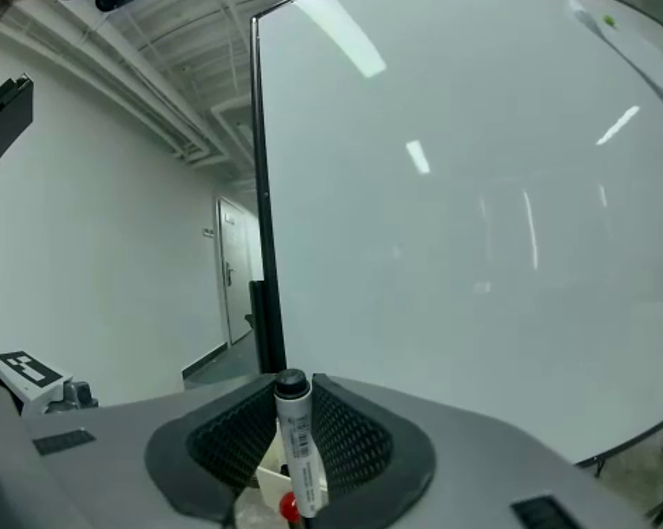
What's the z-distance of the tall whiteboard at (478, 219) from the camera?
202 mm.

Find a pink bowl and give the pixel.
No pink bowl visible.

